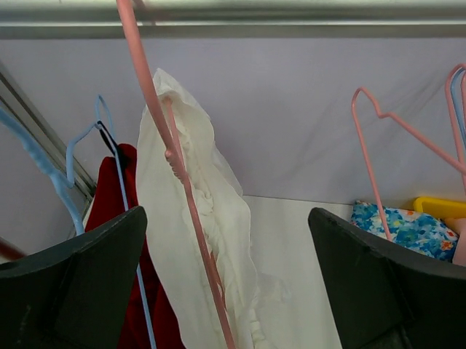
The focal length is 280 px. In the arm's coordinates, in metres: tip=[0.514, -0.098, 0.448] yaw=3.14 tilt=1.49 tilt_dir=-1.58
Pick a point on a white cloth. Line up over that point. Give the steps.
White cloth: at (223, 212)
Spot straight below the gripper: (231, 268)
Gap right in the picture ≈ -0.006 m
Gap up in the picture ≈ 0.044 m
Picture right, in the arm's axes = (cos(yaw), sin(yaw)) = (cos(3.14), sin(3.14)) = (-1.000, 0.002)
Picture up, in the arm's axes = (-sin(yaw), cos(yaw)) = (-0.002, -1.000)
Move = gap right * picture right + gap up * picture up = -0.006 * (-1.000, 0.002) + 0.044 * (-0.002, -1.000) = (0.006, -0.044) m
Goal = tip + move = (0.514, -0.098) + (0.006, -0.044) = (0.520, -0.142) m
Distance to move = sqrt(0.006^2 + (-0.044)^2) = 0.044 m
Already lined up (within 0.02 m)? 0.044 >= 0.02, so no
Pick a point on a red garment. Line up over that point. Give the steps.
Red garment: at (107, 206)
Spot straight below the gripper: (231, 268)
Gap right in the picture ≈ -0.134 m
Gap up in the picture ≈ 0.081 m
Picture right, in the arm's axes = (cos(yaw), sin(yaw)) = (cos(3.14), sin(3.14)) = (-1.000, 0.002)
Picture up, in the arm's axes = (-sin(yaw), cos(yaw)) = (-0.002, -1.000)
Move = gap right * picture right + gap up * picture up = -0.134 * (-1.000, 0.002) + 0.081 * (-0.002, -1.000) = (0.134, -0.081) m
Goal = tip + move = (0.514, -0.098) + (0.134, -0.081) = (0.648, -0.179) m
Distance to move = sqrt(0.134^2 + (-0.081)^2) = 0.157 m
Already lined up (within 0.02 m)? 0.157 >= 0.02, so no
